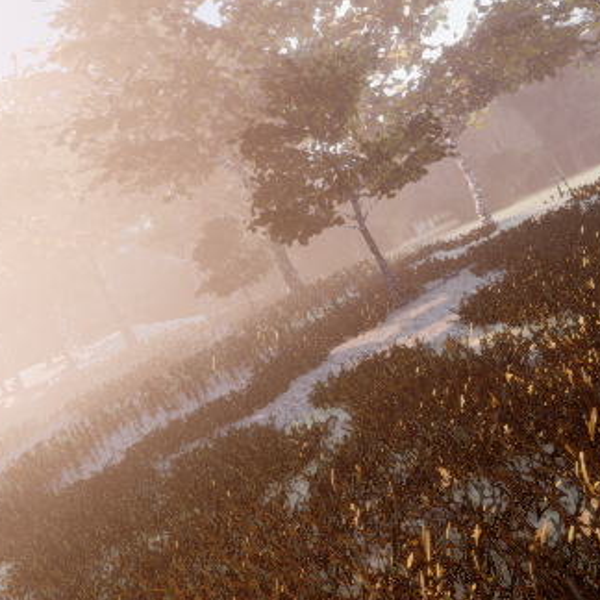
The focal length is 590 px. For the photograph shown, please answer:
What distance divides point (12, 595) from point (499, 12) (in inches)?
1350

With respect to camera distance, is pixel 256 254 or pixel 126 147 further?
pixel 256 254

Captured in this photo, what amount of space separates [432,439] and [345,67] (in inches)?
552

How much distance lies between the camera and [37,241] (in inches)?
2060

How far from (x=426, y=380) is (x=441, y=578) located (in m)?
4.83

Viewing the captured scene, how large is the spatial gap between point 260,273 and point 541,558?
120 ft

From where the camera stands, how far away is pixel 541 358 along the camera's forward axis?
9.60 meters

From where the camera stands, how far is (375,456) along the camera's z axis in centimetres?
801

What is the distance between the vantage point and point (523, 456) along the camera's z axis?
6937 mm

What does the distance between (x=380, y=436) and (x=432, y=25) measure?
3641cm

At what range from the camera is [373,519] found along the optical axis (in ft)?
24.0

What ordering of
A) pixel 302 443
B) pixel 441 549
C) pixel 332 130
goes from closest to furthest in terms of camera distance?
pixel 441 549 → pixel 302 443 → pixel 332 130

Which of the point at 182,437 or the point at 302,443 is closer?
the point at 302,443

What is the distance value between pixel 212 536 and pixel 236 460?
341 cm

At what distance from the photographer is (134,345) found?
212 ft

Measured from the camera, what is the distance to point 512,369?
8.65 metres

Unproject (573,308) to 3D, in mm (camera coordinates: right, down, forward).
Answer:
(4630, 13, 10941)

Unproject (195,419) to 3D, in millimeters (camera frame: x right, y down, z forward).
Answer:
(-2919, 3069, 16561)

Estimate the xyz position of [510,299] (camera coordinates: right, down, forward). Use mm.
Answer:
(4122, -155, 12531)

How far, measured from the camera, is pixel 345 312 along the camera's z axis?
22617mm

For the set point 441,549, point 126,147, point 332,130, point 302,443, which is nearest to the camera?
point 441,549

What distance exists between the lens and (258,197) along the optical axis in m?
20.5

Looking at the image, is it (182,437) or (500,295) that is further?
(182,437)
